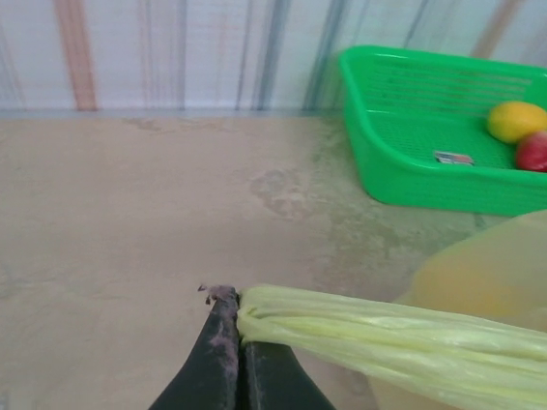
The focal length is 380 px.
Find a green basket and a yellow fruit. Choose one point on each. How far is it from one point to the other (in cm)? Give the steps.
Green basket: at (417, 104), depth ≈ 59.3 cm
Yellow fruit: at (513, 120), depth ≈ 54.4 cm
Offset across the image ≈ 12.3 cm
Depth offset = 59.3 − 54.4 = 4.9 cm
Straight-line distance = √(offset across the image² + depth offset²) = √(12.3² + 4.9²) = 13.2 cm
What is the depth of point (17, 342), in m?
0.303
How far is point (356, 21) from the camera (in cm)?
53.1
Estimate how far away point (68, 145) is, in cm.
47.6
